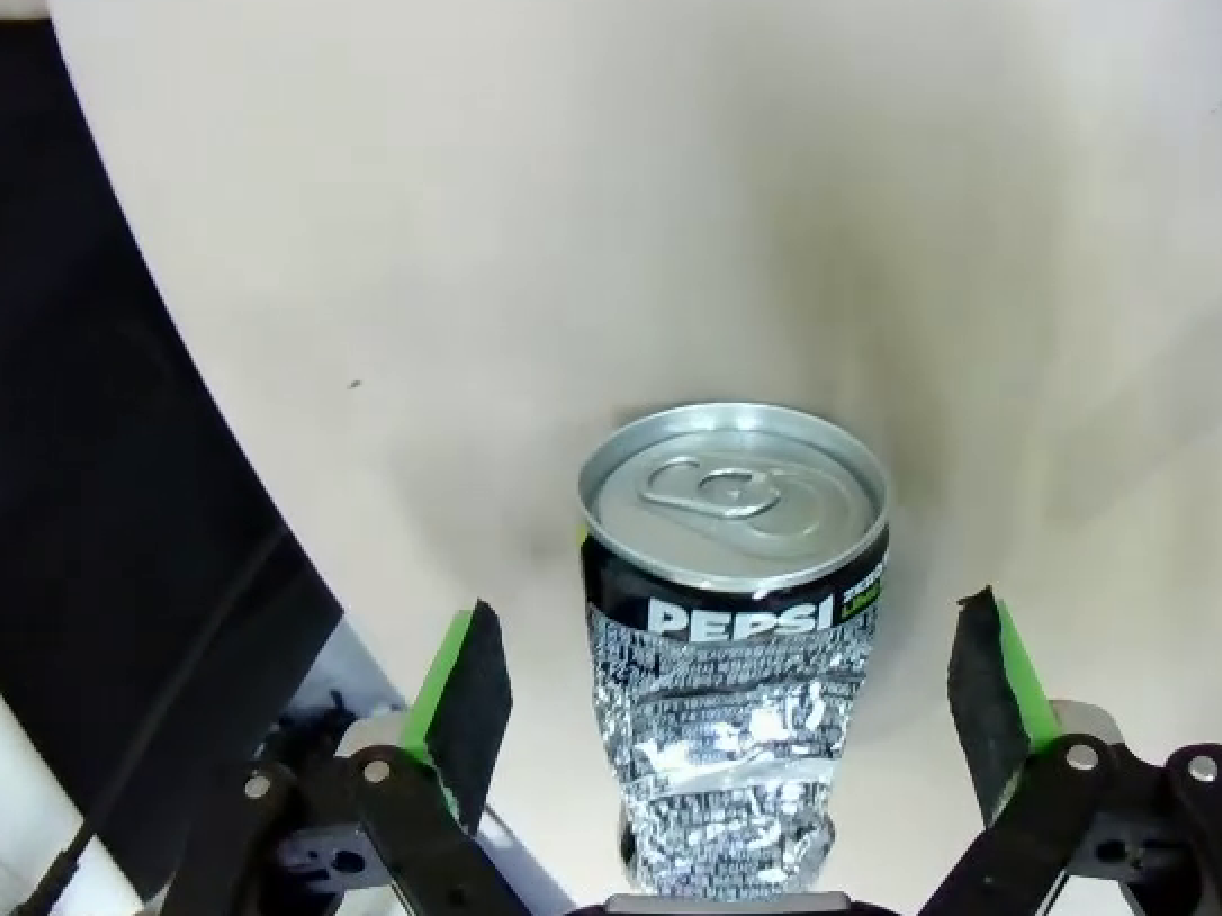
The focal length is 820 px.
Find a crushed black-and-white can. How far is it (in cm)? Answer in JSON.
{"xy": [732, 647], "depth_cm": 11.8}
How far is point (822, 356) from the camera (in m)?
0.14
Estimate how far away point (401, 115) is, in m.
0.14
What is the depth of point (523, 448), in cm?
16.5
